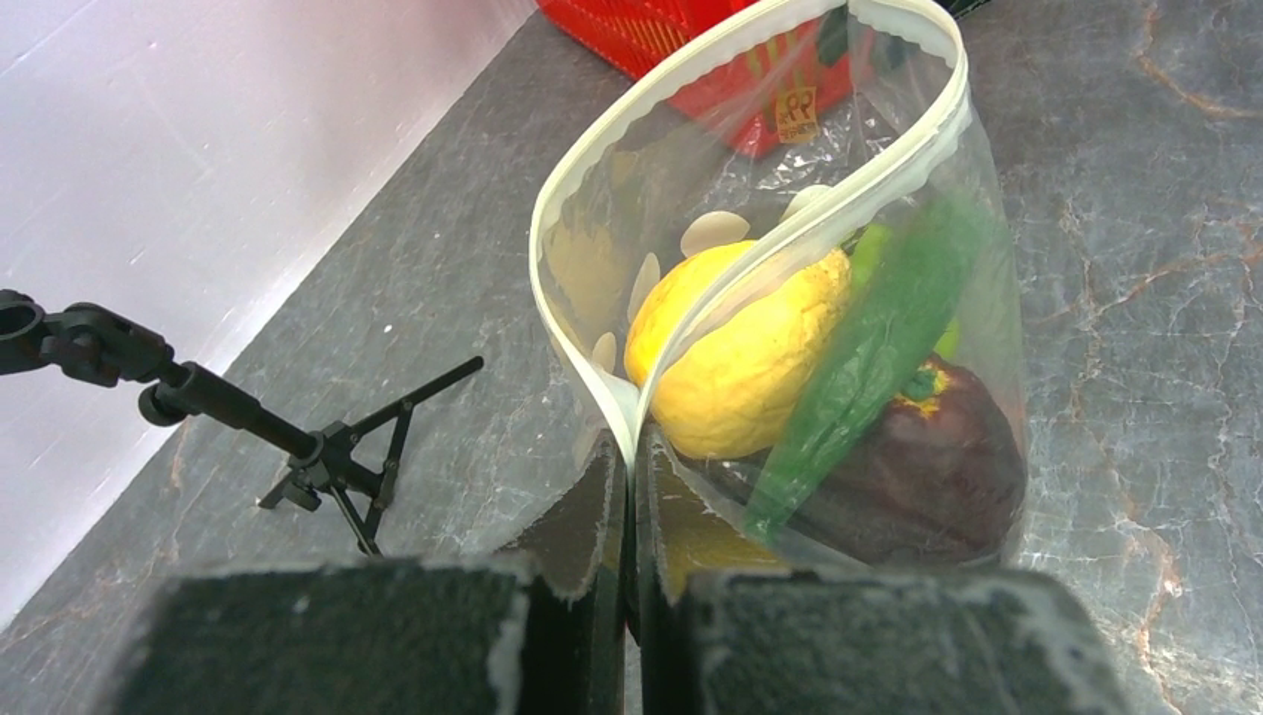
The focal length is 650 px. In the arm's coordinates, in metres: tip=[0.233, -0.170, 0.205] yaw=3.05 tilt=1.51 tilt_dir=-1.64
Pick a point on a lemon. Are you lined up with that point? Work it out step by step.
Lemon: at (730, 388)
Where the gripper would land if it went straight down: (797, 627)
Offset right in the image ≈ 0.016 m, ignoring height (the point only appears left of the landing spot because of the viewpoint)
Offset up in the image ≈ 0.030 m
Image right, in the arm's axes = (cos(yaw), sin(yaw)) = (cos(3.05), sin(3.05)) = (-0.996, 0.091)
Image up, in the arm's axes = (-sin(yaw), cos(yaw)) = (-0.091, -0.996)
Move = offset right × image right + offset up × image up = 0.016 × (-0.996, 0.091) + 0.030 × (-0.091, -0.996) = (-0.019, -0.028) m
New position = tip + move = (0.233, -0.170) + (-0.019, -0.028) = (0.214, -0.198) m
Length of the move = √((-0.019)² + (-0.028)²) = 0.034 m
Lined up (within 0.02 m)? 0.034 ≥ 0.02, so no
